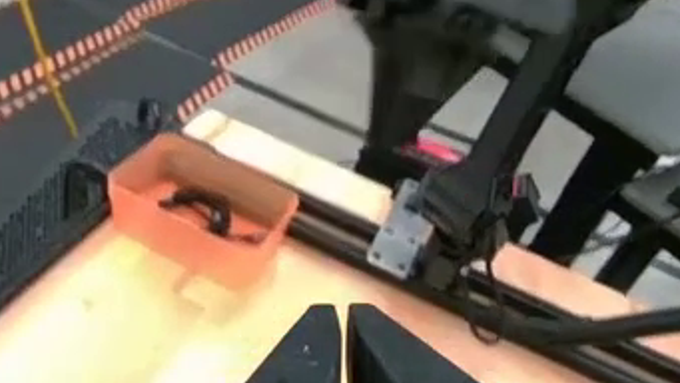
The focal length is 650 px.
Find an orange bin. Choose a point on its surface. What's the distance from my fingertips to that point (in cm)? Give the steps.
Where the fingertips would meet: pixel (338, 336), depth ≈ 11.0 cm
Orange bin: pixel (178, 164), depth ≈ 76.3 cm
Ahead = object depth − fingertip depth = 76.3 − 11.0 = 65.3 cm
Right of the fingertips ≈ -12.8 cm
Down from the fingertips ≈ -8.8 cm
Total distance = √(ahead² + right² + down²) = √(65.3² + (-12.8)² + (-8.8)²) = 67.1 cm
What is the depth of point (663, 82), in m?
1.055
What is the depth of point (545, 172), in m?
2.655
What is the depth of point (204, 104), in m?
2.516
